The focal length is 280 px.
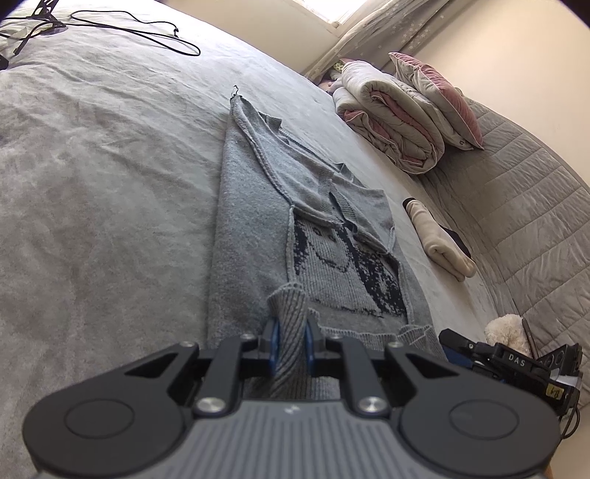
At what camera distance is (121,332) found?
0.119 meters

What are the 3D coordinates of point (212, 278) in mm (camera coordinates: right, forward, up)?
(-49, 167, -12)

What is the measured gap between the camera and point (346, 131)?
84.8cm

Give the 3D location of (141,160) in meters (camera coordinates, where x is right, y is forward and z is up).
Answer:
(-0.126, 0.196, 0.084)

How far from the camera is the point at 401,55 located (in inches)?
44.81

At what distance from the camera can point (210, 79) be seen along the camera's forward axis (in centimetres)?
41.8

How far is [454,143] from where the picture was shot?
1.058 metres

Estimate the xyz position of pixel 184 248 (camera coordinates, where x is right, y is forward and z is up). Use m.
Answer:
(-0.072, 0.177, 0.007)

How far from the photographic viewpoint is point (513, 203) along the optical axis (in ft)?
2.682

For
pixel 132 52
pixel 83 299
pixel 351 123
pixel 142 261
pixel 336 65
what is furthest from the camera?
pixel 336 65

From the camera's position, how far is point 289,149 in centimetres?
38.6

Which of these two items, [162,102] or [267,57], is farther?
[267,57]

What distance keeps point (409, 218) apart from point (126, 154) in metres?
0.621

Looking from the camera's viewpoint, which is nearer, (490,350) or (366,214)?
(490,350)

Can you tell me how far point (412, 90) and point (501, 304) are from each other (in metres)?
1.018

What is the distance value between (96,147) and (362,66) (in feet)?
4.485

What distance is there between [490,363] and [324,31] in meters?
2.620

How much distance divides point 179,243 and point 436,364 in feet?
0.540

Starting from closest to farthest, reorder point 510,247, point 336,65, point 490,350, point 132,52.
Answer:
point 490,350
point 132,52
point 510,247
point 336,65

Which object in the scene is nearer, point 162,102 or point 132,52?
point 162,102

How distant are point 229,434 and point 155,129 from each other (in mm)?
275

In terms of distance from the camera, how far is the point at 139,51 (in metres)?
0.320

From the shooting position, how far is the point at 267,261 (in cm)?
20.5
